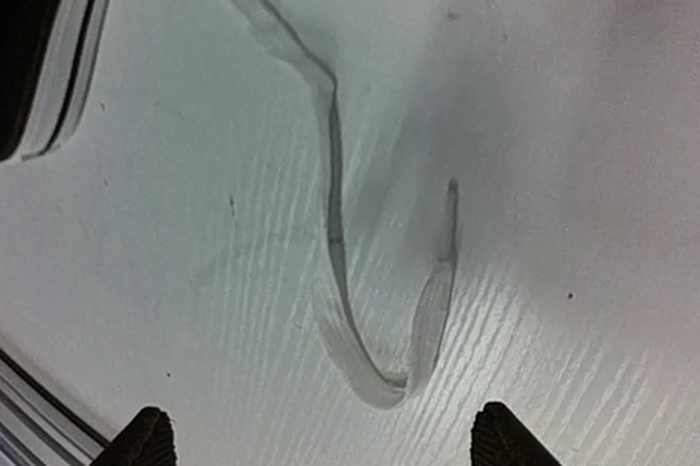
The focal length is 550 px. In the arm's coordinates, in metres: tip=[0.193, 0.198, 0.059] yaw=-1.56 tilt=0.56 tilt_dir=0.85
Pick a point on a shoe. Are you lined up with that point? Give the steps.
Shoe: at (2, 99)
Where the gripper would land: (428, 311)
Error right in the picture ~ -0.145 m
Error up in the picture ~ 0.064 m
Picture right, in the arm's axes = (cos(yaw), sin(yaw)) = (cos(-1.56), sin(-1.56)) = (0.011, -1.000)
Picture up, in the arm's axes = (-sin(yaw), cos(yaw)) = (1.000, 0.011)
Move = error right * picture right + error up * picture up = -0.145 * (0.011, -1.000) + 0.064 * (1.000, 0.011) = (0.062, 0.146) m
Target = tip + move = (0.193, 0.198) + (0.062, 0.146) = (0.255, 0.344) m
Distance to move = sqrt(0.062**2 + 0.146**2) = 0.159 m
Lined up (within 0.02 m)? 0.159 >= 0.02, so no
